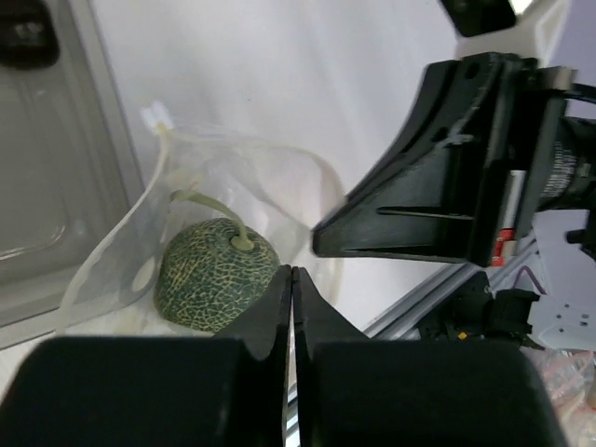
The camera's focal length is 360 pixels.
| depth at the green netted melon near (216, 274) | 30 cm |
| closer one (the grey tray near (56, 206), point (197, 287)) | point (197, 287) |
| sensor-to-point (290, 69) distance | 49 cm |
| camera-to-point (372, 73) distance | 57 cm |
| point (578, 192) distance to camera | 20 cm |
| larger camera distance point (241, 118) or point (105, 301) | point (241, 118) |
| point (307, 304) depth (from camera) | 10 cm |
